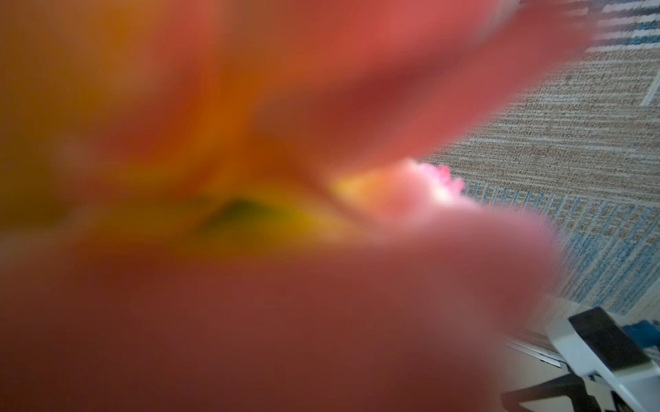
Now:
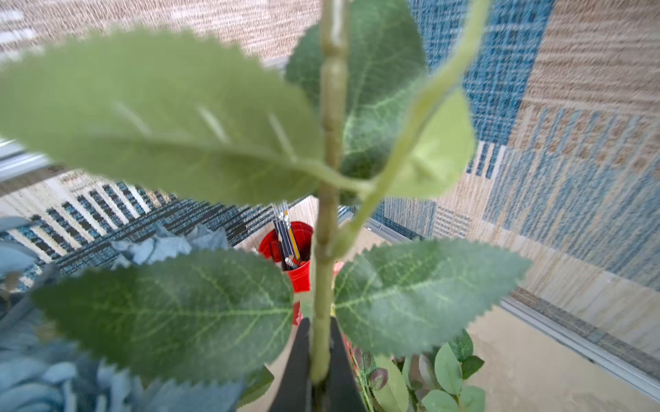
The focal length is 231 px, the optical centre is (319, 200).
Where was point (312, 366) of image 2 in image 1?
moved
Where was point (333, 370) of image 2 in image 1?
moved
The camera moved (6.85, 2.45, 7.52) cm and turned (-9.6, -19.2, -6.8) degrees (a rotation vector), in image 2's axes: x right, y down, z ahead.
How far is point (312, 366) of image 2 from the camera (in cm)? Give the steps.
In image 1: it moved, so can't triangulate
Depth by eye ≈ 6.9 cm
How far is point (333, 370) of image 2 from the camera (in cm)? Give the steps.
In image 1: it moved, so can't triangulate
Depth by eye ≈ 6.7 cm
